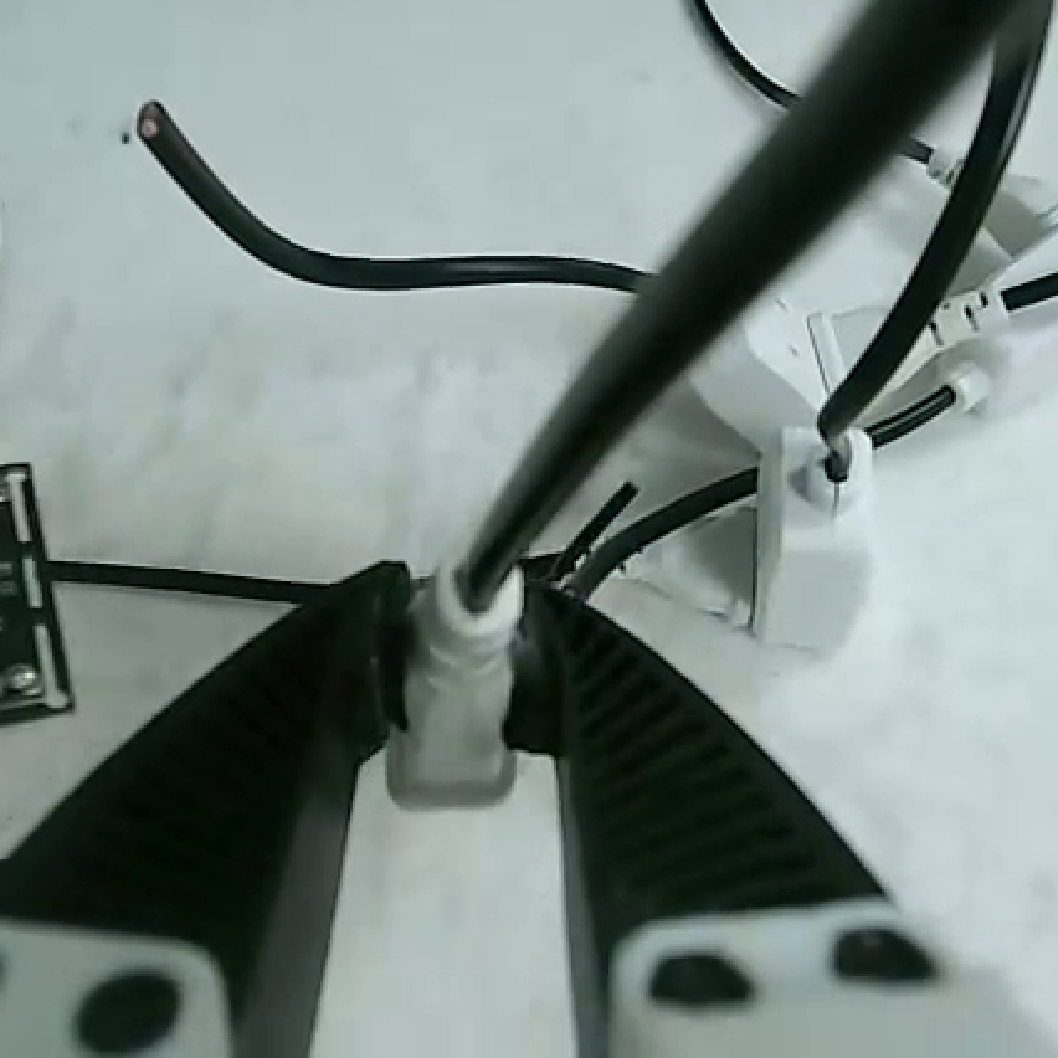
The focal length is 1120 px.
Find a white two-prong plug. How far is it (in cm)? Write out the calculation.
Position in the image: (445, 723)
Endpoints: (403, 686), (510, 690)
Apparent size = √((510 - 403)² + (690 - 686)²) = 107 px
Real size ≈ 1.2 cm
Distance from the camera = focal length × real size / apparent size = 1120 × 1.2 / 107 = 12.6 cm
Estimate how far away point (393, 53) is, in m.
0.35
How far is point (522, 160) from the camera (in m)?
0.32
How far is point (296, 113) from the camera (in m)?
0.34
